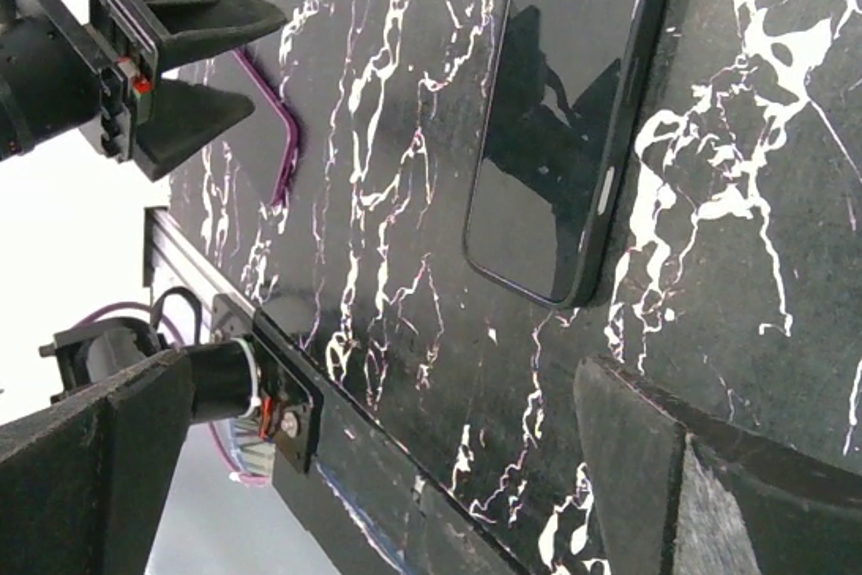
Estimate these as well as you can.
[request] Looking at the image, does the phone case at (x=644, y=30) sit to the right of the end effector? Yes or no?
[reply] yes
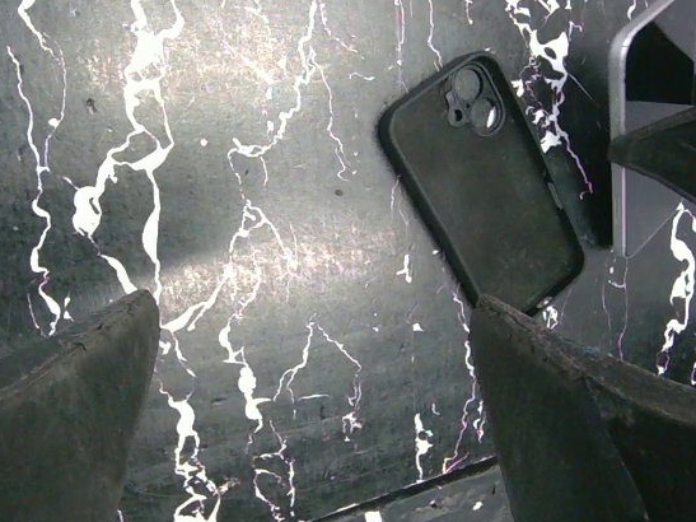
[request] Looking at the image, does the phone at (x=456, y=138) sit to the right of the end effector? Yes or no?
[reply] yes
